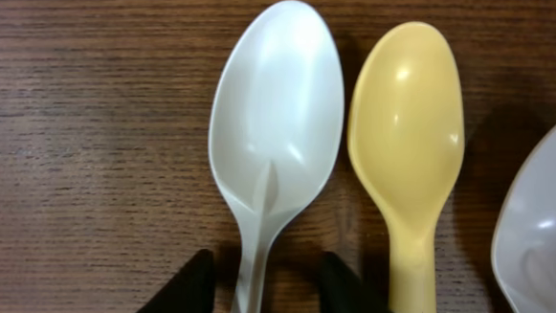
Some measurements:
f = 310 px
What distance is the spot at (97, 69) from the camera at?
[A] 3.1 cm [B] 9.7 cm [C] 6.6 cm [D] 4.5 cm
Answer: B
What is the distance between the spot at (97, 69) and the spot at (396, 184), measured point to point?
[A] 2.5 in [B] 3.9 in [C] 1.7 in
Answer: B
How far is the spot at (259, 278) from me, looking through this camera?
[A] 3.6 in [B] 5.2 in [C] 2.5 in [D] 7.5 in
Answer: A
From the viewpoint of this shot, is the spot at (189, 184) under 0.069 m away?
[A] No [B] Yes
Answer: A
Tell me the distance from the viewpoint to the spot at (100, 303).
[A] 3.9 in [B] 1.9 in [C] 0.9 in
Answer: A
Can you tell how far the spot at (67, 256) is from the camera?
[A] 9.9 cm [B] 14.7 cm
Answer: A
